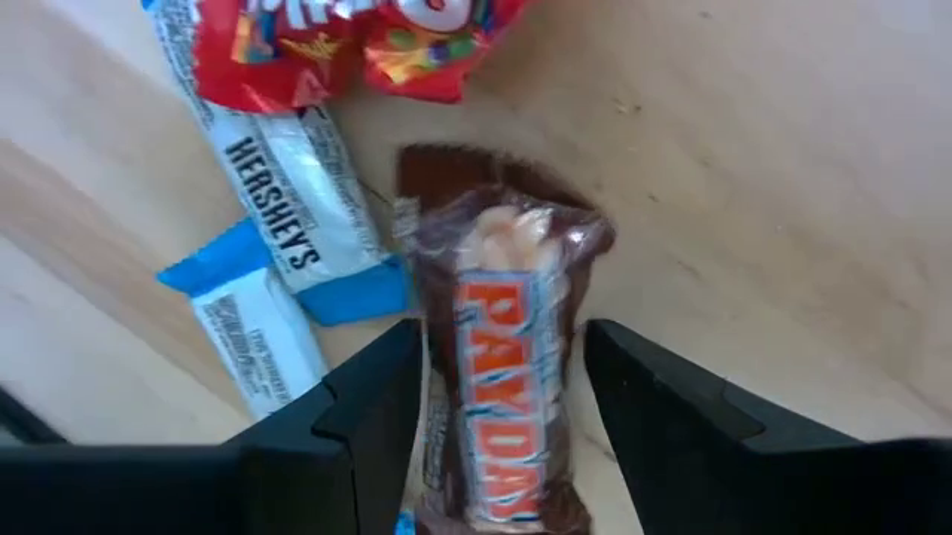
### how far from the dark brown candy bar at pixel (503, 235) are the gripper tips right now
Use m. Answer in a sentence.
The Euclidean distance from the gripper fingertips to the dark brown candy bar at pixel (503, 235) is 0.034 metres.

